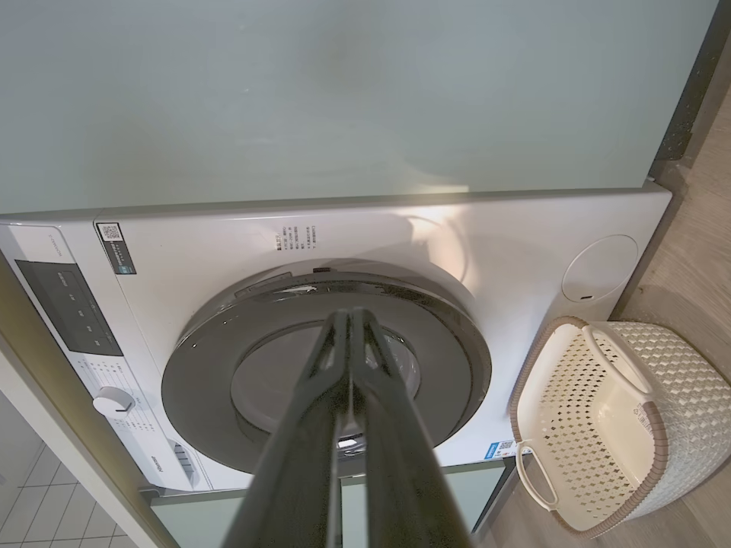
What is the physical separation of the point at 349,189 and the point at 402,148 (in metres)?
0.069

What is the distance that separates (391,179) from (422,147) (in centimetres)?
4.5

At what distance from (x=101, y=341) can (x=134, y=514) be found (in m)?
0.411

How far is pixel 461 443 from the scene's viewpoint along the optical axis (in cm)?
72.6

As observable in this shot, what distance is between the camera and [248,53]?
31.3 centimetres

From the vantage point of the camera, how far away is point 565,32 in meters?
0.344

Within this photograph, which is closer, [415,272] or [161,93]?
[161,93]

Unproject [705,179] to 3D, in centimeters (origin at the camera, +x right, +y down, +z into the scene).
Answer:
(41.7, -11.6, 45.4)

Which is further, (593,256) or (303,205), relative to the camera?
(593,256)

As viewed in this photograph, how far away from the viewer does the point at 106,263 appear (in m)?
0.400

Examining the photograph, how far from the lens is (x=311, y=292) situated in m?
0.423

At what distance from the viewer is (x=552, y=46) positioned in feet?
1.147

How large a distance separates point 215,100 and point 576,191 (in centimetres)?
41.2

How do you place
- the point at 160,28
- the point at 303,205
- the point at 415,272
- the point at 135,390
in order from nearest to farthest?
the point at 160,28
the point at 303,205
the point at 415,272
the point at 135,390

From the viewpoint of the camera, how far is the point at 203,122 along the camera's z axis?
33.7 cm

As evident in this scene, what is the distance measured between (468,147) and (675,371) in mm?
350

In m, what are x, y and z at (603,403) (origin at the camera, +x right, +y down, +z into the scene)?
(0.399, 0.217, 0.630)

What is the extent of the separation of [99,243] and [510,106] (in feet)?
1.482

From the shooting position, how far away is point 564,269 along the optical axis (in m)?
0.507

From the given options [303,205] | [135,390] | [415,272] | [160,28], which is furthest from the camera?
[135,390]

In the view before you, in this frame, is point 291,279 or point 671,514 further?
point 671,514

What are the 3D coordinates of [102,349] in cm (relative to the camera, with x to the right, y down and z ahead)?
(-34.8, 10.1, 47.7)

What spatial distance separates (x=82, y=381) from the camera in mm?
515
